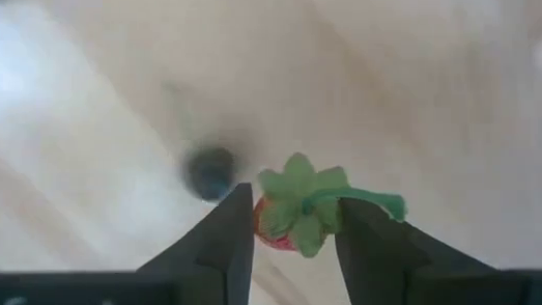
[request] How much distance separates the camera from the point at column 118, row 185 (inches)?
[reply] 7.5 inches
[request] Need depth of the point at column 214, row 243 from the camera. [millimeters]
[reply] 65 millimeters
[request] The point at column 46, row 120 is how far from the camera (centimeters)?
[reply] 19.0 centimeters
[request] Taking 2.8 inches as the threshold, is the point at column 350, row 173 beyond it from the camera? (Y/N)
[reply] Y
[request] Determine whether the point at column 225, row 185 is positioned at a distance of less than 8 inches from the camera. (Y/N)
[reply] Y
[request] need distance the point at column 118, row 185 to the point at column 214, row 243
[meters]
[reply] 0.147 meters
